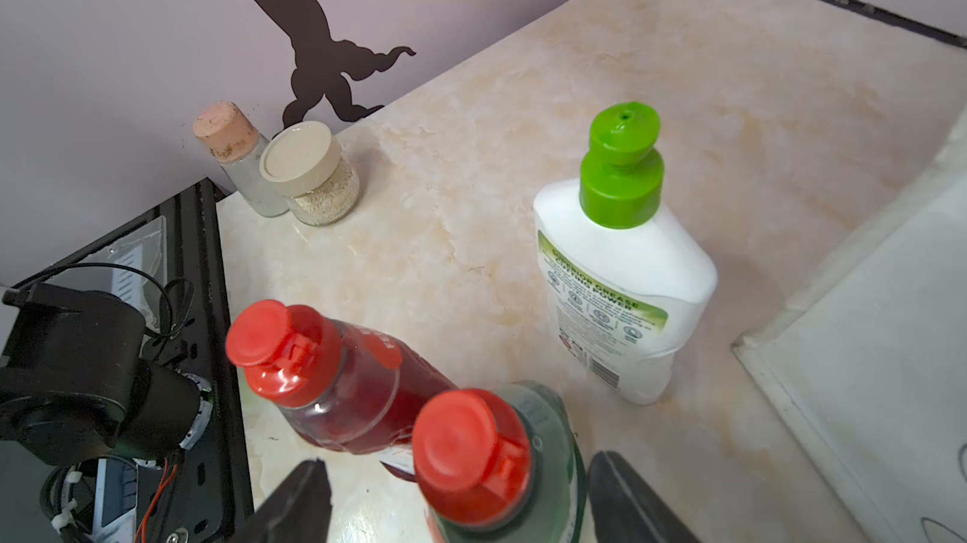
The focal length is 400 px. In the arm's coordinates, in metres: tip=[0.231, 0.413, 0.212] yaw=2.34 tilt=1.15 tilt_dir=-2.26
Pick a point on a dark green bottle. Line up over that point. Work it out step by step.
Dark green bottle: at (511, 526)
Spot straight below the gripper: (462, 480)
Error right in the picture ≈ 0.007 m
Error up in the picture ≈ -0.006 m
Picture right, in the arm's axes = (cos(yaw), sin(yaw)) = (cos(2.34), sin(2.34)) = (-0.696, 0.718)
Picture up, in the arm's axes = (-sin(yaw), cos(yaw)) = (-0.718, -0.696)
Move = error right · picture right + error up · picture up = 0.007 · (-0.696, 0.718) + (-0.006) · (-0.718, -0.696) = (-0.001, 0.009) m
New position = tip + move = (0.231, 0.413) + (-0.001, 0.009) = (0.230, 0.422) m
Distance to move = √((-0.001)² + 0.009²) = 0.009 m
Lined up to begin with (within 0.02 m)? 0.009 < 0.02, so yes
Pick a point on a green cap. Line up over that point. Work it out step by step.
Green cap: at (623, 192)
Spot straight below the gripper: (462, 480)
Error right in the picture ≈ 0.058 m
Error up in the picture ≈ 0.090 m
Picture right, in the arm's axes = (cos(yaw), sin(yaw)) = (cos(2.34), sin(2.34)) = (-0.696, 0.718)
Picture up, in the arm's axes = (-sin(yaw), cos(yaw)) = (-0.718, -0.696)
Move = error right · picture right + error up · picture up = 0.058 · (-0.696, 0.718) + 0.090 · (-0.718, -0.696) = (-0.105, -0.021) m
New position = tip + move = (0.231, 0.413) + (-0.105, -0.021) = (0.126, 0.392) m
Distance to move = √((-0.105)² + (-0.021)²) = 0.107 m
Lined up to begin with (within 0.02 m)? 0.107 ≥ 0.02, so no
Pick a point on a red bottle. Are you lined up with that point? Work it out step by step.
Red bottle: at (335, 380)
Spot straight below the gripper: (462, 480)
Error right in the picture ≈ -0.048 m
Error up in the picture ≈ 0.034 m
Picture right, in the arm's axes = (cos(yaw), sin(yaw)) = (cos(2.34), sin(2.34)) = (-0.696, 0.718)
Picture up, in the arm's axes = (-sin(yaw), cos(yaw)) = (-0.718, -0.696)
Move = error right · picture right + error up · picture up = -0.048 · (-0.696, 0.718) + 0.034 · (-0.718, -0.696) = (0.009, -0.058) m
New position = tip + move = (0.231, 0.413) + (0.009, -0.058) = (0.240, 0.355) m
Distance to move = √(0.009² + (-0.058)²) = 0.059 m
Lined up (within 0.02 m)? 0.059 ≥ 0.02, so no
